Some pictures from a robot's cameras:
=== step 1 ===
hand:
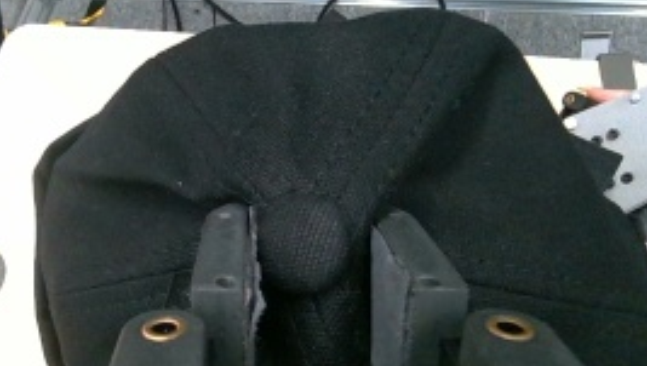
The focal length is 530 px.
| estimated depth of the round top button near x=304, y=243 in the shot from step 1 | 92 mm |
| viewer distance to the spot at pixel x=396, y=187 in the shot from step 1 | 102 mm |
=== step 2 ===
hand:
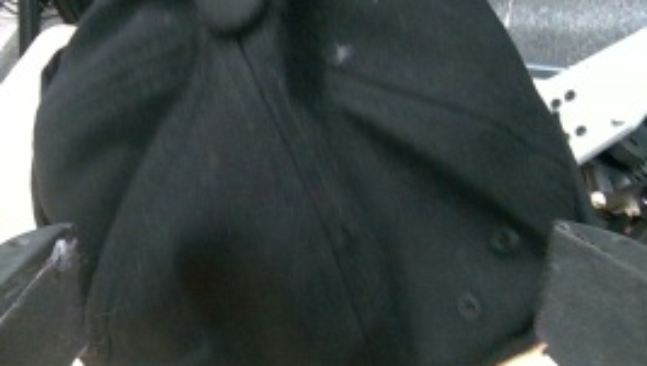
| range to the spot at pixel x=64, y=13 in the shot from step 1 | 1331 mm |
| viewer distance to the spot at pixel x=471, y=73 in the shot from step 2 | 153 mm |
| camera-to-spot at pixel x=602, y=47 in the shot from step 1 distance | 442 mm |
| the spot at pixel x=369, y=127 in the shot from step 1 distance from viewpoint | 108 mm |
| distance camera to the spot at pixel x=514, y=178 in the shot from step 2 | 154 mm |
